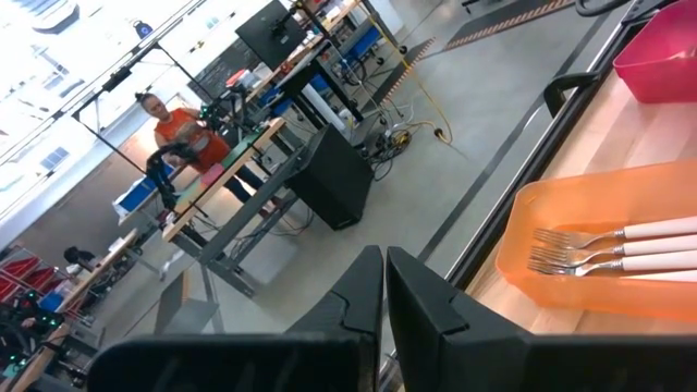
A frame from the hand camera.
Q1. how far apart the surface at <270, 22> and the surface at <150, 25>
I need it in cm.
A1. ~225.7 cm.

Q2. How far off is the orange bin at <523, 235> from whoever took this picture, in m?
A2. ~0.398 m.

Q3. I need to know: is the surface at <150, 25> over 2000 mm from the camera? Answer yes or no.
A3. Yes.

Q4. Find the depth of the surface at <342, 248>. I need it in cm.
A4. ~250.9 cm.

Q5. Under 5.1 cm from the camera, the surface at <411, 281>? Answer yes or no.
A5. No.

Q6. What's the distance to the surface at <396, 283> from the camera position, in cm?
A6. ~8.6 cm.

